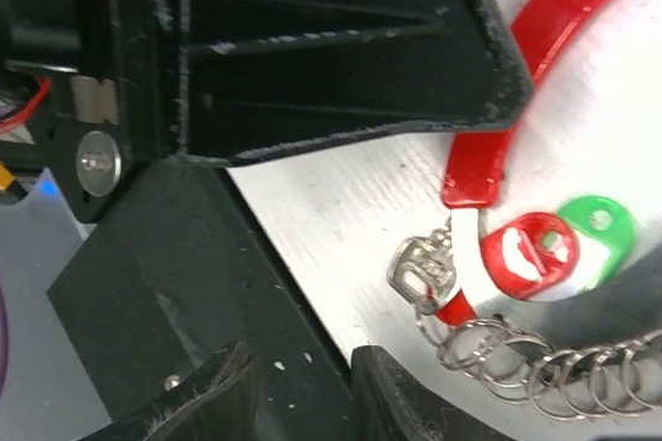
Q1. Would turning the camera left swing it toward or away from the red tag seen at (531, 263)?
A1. Away from

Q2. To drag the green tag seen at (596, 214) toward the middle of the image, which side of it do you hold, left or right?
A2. Left

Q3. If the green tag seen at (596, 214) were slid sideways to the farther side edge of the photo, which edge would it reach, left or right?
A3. Left

